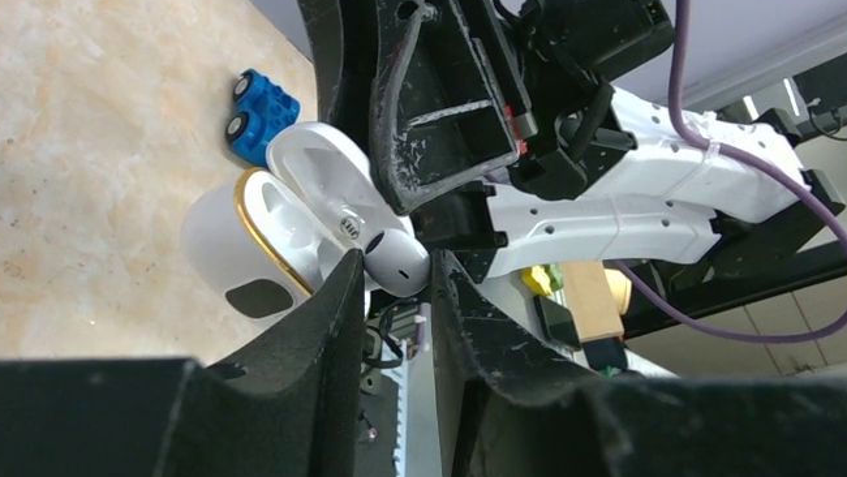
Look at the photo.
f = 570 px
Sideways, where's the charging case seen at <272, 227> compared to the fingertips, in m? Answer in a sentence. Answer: The left/right gap between the gripper fingers and the charging case seen at <272, 227> measures 0.031m to the left.
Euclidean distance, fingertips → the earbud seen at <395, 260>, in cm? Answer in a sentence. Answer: The distance separating the earbud seen at <395, 260> from the fingertips is 0.2cm.
